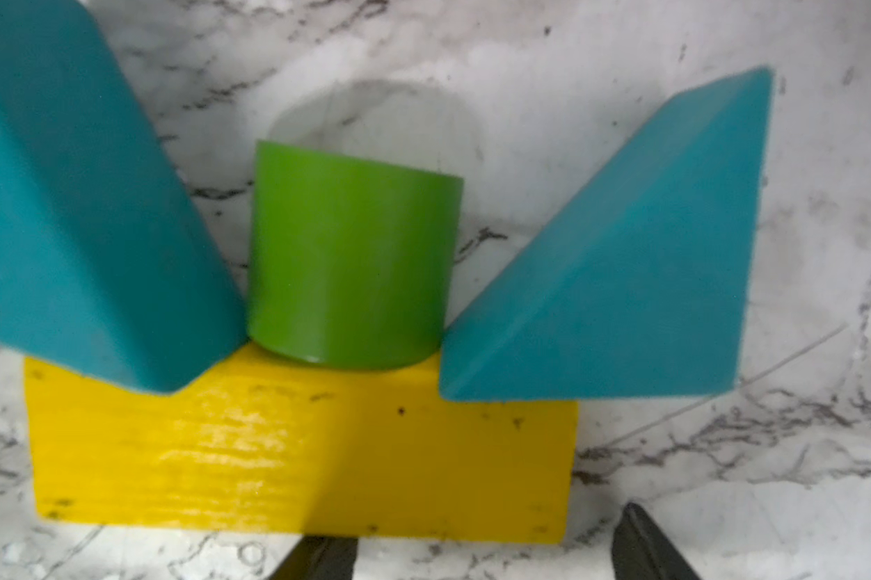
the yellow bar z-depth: 7.6 centimeters.
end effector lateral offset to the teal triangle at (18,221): Left by 5.6 centimeters.
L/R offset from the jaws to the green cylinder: Left by 2.1 centimeters.
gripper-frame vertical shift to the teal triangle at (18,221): Up by 6.8 centimeters.
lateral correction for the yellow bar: Left.
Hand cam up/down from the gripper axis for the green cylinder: Up.
